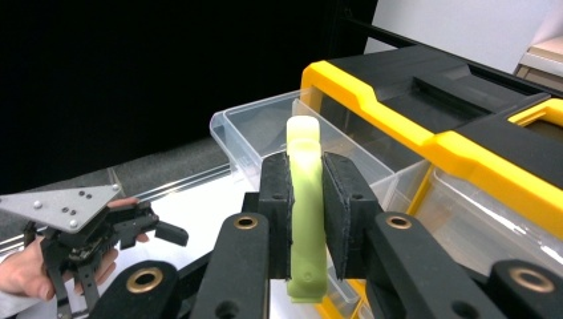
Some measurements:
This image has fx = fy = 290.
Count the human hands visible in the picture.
One hand
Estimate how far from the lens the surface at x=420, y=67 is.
About 26.6 cm from the camera.
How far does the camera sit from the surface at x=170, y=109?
Roughly 147.8 cm.
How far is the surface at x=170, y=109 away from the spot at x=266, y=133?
135.7 cm or so.
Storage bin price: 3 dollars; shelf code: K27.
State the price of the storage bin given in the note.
3 dollars
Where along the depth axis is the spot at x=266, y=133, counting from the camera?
About 26.0 cm.
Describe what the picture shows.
A black gripper holds a long pale-green object in front of clear plastic containers with yellow and black parts, while a person's hand holds another gripper-like device at the left.
